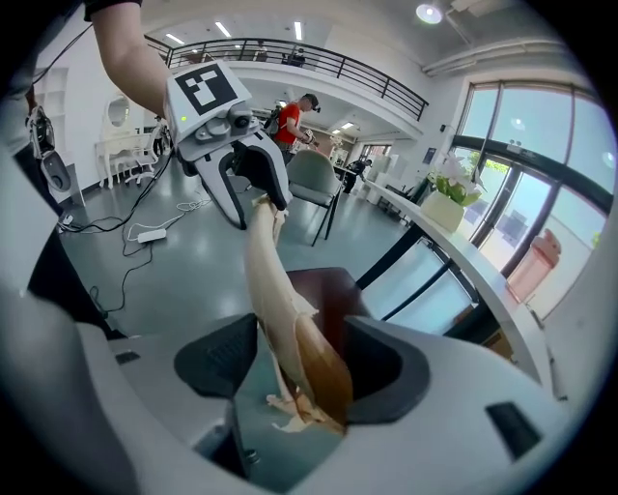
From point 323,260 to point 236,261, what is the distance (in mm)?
778

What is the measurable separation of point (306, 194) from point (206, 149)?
1243 mm

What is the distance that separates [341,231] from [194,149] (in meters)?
1.982

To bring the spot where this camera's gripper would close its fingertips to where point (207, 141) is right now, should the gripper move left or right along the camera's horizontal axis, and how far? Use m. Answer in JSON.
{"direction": "left", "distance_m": 0.097}

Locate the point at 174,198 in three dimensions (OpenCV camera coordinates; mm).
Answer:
(-1604, -605, 1423)

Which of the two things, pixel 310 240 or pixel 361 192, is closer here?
pixel 310 240

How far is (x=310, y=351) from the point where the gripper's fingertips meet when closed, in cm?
3.9

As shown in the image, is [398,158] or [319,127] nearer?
[398,158]

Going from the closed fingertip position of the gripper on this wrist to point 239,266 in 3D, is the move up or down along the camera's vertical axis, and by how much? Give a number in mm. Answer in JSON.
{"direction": "down", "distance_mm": 89}

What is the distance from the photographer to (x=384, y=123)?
3.349m

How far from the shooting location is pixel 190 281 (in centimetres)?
78.0

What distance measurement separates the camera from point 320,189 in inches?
44.23

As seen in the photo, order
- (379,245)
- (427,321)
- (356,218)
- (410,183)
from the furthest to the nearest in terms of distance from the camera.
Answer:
(410,183) > (356,218) > (379,245) > (427,321)

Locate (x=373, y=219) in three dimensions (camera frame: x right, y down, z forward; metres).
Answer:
(1.537, -0.586, 2.945)

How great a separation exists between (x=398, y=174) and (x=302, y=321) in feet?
17.442

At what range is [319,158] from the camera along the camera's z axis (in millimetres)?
935

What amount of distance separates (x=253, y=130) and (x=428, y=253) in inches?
143.39

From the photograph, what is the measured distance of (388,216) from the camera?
383.5 centimetres

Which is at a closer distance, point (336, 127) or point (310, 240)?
point (310, 240)

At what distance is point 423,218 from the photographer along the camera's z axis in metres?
0.262

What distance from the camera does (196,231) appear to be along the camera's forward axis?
1134mm

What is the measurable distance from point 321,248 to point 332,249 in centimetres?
14.5

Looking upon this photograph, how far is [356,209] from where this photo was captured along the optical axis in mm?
3211

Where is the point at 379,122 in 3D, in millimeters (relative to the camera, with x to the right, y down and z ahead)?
(2458, -3949, 3439)

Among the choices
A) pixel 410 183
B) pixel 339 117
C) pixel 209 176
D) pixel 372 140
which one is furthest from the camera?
pixel 372 140

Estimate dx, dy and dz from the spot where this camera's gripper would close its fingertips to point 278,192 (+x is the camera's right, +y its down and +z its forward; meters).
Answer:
(-0.025, -0.125, 0.079)

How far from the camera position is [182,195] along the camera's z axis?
1.530m
